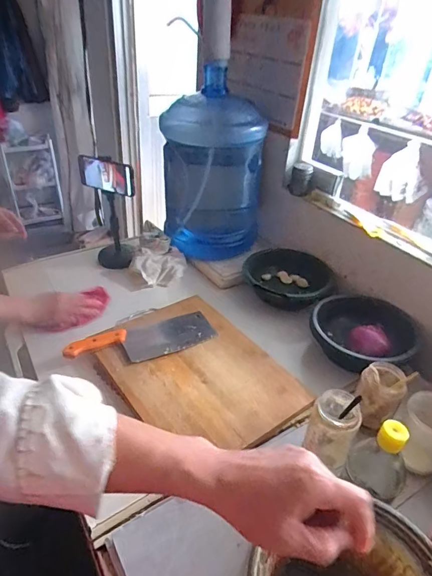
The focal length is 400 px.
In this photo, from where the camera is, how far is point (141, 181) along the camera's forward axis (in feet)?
8.24

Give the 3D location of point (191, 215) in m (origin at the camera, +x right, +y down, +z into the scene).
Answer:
(-0.071, -0.207, 1.153)

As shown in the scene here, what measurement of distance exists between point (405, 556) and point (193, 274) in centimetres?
74.5

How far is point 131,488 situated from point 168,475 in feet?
0.13

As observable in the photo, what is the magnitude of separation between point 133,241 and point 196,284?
26.4cm

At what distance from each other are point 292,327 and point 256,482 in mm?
658

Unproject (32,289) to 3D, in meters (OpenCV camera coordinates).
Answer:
(-0.469, 0.003, 1.030)

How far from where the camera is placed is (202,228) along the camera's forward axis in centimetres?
117.9

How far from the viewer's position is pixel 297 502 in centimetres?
30.2

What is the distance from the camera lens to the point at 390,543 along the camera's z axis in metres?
0.44

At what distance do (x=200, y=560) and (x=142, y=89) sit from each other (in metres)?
2.08

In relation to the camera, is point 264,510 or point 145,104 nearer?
point 264,510

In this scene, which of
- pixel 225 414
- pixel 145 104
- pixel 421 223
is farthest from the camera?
pixel 421 223

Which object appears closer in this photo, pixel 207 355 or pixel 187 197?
pixel 207 355

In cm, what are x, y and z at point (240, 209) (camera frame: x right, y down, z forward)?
(7.0, -22.4, 114.2)

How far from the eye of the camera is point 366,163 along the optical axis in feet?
7.86

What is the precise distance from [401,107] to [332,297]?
211.6cm

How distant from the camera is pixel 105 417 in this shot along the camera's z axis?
0.34 m

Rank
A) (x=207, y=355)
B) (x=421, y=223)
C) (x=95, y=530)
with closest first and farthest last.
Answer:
(x=95, y=530) < (x=207, y=355) < (x=421, y=223)

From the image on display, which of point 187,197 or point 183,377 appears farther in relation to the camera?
point 187,197

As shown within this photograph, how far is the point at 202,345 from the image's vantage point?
2.669 ft

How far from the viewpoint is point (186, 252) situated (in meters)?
1.11

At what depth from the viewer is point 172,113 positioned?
1.02 m
